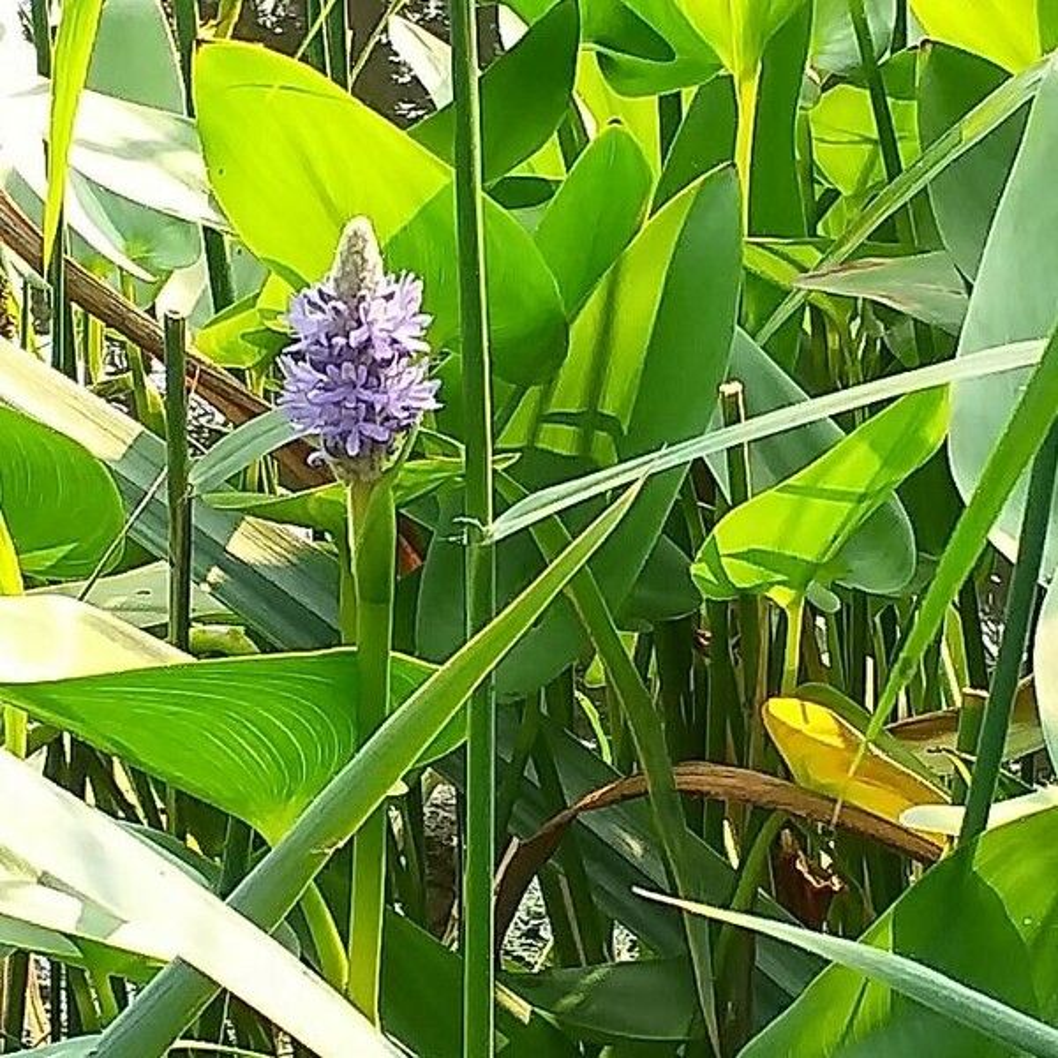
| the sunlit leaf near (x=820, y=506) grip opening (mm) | 52 |
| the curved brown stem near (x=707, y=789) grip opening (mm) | 13 |
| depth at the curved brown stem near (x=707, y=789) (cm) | 99.1 |
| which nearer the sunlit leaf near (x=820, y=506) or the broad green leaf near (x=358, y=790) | broad green leaf |
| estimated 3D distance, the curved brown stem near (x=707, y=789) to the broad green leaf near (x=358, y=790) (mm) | 367 |
